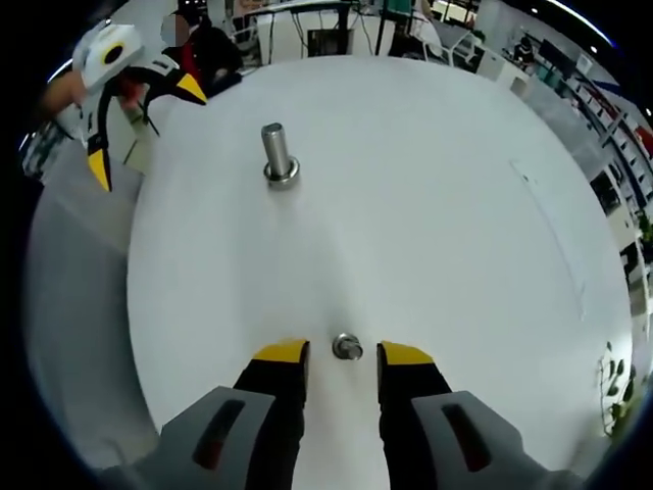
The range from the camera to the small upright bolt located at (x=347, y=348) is 143 mm.
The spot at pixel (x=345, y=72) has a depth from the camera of 335 mm.
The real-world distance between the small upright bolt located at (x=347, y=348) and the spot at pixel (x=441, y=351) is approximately 80 mm.
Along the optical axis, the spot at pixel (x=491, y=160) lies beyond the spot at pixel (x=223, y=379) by 111 mm.
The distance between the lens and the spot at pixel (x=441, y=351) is 149 mm.
